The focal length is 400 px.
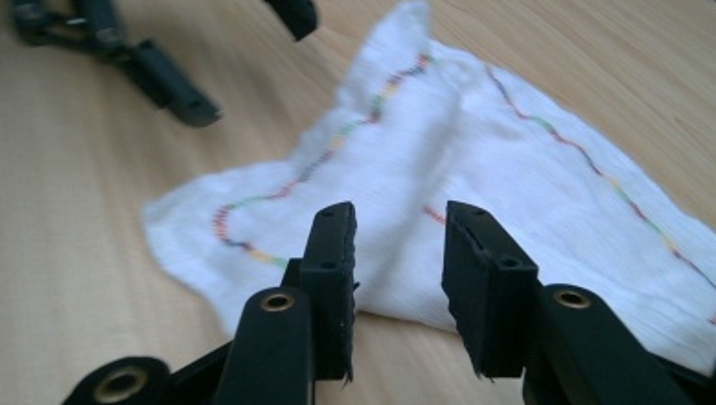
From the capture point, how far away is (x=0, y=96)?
0.218 m

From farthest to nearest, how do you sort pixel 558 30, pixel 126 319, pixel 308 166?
pixel 558 30, pixel 308 166, pixel 126 319

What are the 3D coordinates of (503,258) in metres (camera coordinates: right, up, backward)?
(0.027, -0.010, -0.074)

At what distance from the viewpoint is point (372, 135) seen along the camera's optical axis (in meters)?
0.174

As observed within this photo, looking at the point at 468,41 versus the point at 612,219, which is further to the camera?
the point at 468,41

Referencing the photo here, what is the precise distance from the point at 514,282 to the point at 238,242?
13.4cm

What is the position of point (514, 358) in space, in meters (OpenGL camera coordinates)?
(0.030, -0.030, -0.076)

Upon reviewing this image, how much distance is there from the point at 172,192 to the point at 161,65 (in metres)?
0.061

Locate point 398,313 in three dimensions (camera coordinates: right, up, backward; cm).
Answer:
(1.7, -4.6, -16.3)

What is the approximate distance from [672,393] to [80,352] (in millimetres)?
178

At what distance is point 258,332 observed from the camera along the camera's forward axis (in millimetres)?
60

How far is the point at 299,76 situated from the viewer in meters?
0.249

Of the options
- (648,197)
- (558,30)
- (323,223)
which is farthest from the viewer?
(558,30)

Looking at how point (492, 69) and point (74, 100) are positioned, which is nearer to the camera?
point (74, 100)

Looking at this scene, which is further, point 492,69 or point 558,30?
point 558,30

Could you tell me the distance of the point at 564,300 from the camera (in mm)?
67

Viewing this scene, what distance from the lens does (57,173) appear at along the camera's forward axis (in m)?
0.193

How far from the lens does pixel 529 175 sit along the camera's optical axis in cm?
21.9

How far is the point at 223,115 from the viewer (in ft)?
0.736

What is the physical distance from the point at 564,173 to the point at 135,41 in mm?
272

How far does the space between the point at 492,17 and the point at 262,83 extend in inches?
7.47

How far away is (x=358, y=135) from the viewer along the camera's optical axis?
175mm

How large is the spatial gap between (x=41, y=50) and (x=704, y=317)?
1.248ft
